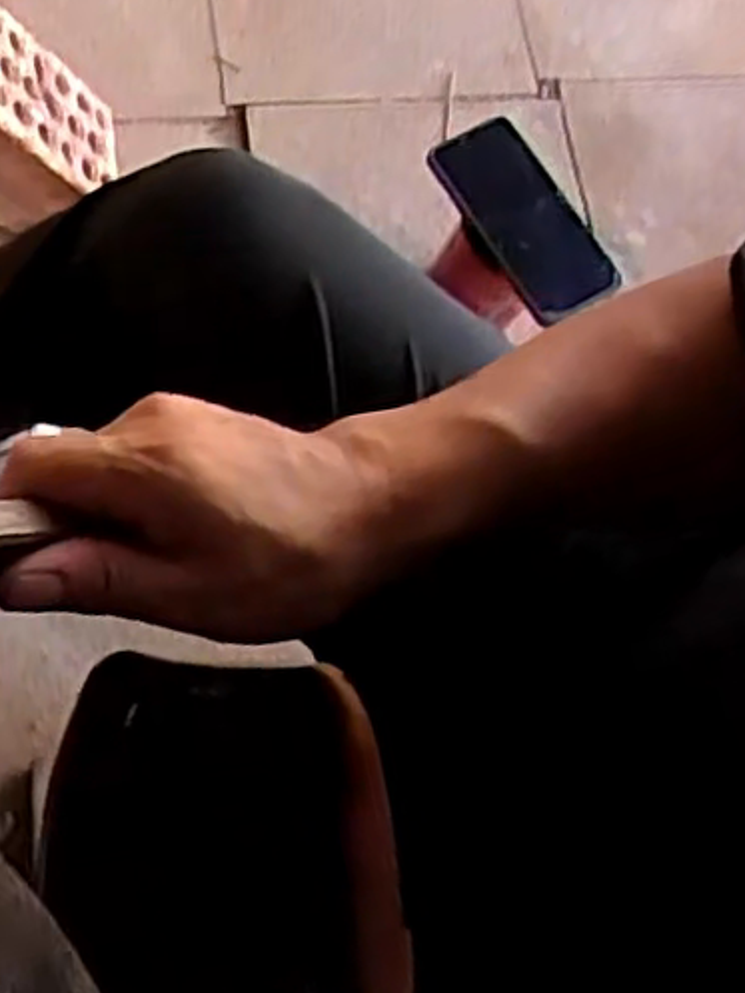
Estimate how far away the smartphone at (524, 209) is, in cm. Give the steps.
Opposite edges: (455, 135), (584, 308)
Physical size across the line of sight ≈ 16.3 cm
Size in pixels = sqrt((584 - 455)^2 + (308 - 135)^2) = 216 px
Focal length ≈ 1220 px
Depth = focal length * physical size / size in pixels = 1220 * 16.3 / 216 = 92.1 cm
